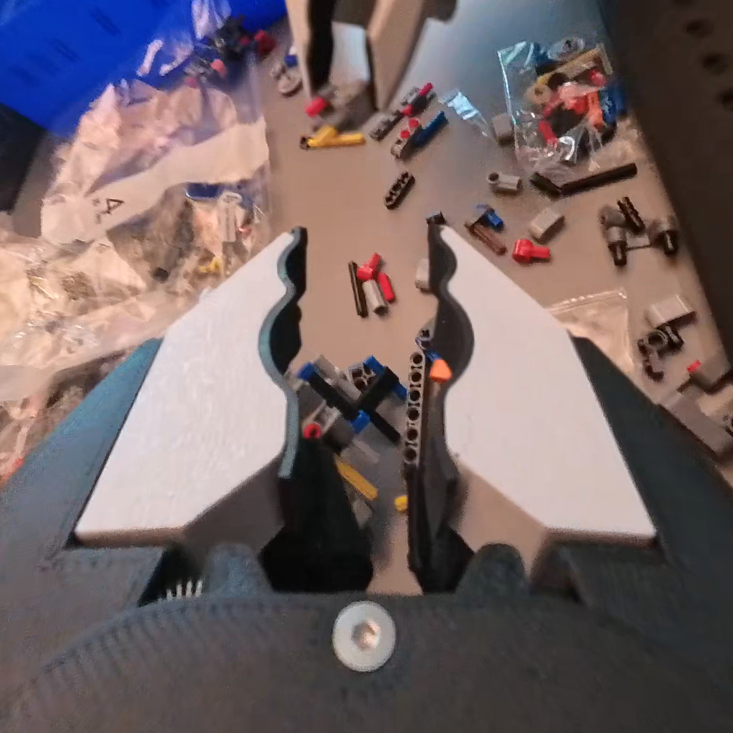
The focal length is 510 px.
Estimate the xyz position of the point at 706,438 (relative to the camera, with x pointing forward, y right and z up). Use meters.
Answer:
(0.165, 0.107, -0.020)

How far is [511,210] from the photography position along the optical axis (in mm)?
231

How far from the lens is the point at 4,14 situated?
42.7cm

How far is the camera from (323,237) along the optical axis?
276 mm

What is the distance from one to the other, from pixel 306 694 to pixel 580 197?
22.3cm

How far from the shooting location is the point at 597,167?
0.216m

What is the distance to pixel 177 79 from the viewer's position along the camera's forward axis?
14.02 inches

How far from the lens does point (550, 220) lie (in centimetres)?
21.3

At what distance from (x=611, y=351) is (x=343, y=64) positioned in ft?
0.848

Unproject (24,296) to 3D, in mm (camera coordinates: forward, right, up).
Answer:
(338, -230, 52)

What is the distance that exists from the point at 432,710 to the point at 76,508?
0.048 metres

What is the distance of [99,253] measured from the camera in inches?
12.67

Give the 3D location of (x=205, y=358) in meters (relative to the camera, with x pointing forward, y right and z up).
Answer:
(0.090, -0.028, 0.003)

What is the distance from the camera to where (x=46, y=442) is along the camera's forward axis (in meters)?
0.076

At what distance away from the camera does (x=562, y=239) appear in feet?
0.709
